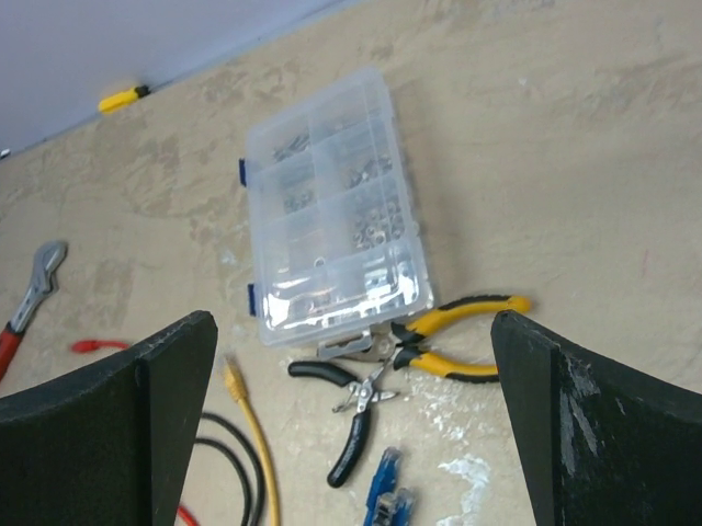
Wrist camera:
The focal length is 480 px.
Question: Say which is more distant from the camera: the point at 556,231 or the point at 44,272.
a) the point at 556,231
b) the point at 44,272
Answer: b

Question: depth of the point at 649,412
a) 7.1 centimeters
b) 4.3 centimeters
Answer: a

Question: Could you work out the distance between the point at 556,231 and the point at 44,272?
a) 15.8 centimeters
b) 58.6 centimeters
c) 30.4 centimeters
Answer: b

Question: Relative to the camera, is the point at 671,361 nearer than the point at 148,223?
a) Yes
b) No
Answer: a

Question: Give the 3D distance separating the point at 699,273 and the point at 449,103.
a) 10.8 centimeters
b) 21.3 centimeters
Answer: b

Question: Give me the direct distance from the point at 148,223 to the point at 671,361.
a) 24.1 centimeters
b) 49.9 centimeters
Answer: b

Question: Along the viewing direction, how far away is the point at 699,273?
a) 3.8 centimeters
b) 7.3 centimeters
c) 26.7 centimeters
d) 13.9 centimeters
Answer: c

Question: How far is the point at 449,103 from me, looking through this camera?
a) 38.0 centimeters
b) 57.2 centimeters
Answer: a

